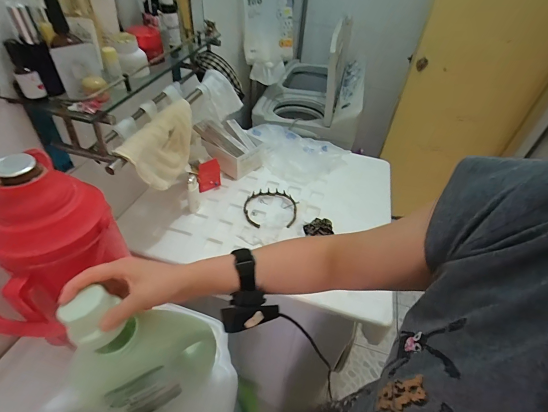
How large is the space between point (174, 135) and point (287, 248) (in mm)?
399

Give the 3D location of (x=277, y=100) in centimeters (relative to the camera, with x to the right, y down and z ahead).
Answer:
(1.6, -51.0, 145.2)

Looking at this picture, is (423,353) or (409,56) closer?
(423,353)

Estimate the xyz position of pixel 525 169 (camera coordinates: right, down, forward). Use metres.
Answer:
(0.192, -0.028, 0.228)

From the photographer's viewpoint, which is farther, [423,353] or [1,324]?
[1,324]

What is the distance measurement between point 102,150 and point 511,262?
580 millimetres

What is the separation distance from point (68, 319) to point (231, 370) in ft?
1.18

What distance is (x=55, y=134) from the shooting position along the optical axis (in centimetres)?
53.3

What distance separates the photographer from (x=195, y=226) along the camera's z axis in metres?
0.75

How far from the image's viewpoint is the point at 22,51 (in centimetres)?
43.6

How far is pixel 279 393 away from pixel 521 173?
1182 millimetres

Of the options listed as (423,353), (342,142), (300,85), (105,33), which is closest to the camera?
(423,353)

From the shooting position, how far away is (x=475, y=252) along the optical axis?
226mm

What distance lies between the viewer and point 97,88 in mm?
471

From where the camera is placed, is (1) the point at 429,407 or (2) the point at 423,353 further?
(2) the point at 423,353

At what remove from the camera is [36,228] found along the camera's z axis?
38.5 centimetres

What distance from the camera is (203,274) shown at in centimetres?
36.9

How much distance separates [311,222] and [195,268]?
465 mm

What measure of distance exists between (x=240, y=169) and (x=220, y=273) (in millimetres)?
572

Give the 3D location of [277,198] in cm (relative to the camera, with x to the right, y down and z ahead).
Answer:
(1.1, -2.2, 85.5)

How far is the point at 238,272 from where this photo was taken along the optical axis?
38.0cm

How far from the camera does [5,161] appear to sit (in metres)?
0.36

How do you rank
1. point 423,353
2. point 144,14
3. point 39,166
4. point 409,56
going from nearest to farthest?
1. point 423,353
2. point 39,166
3. point 144,14
4. point 409,56
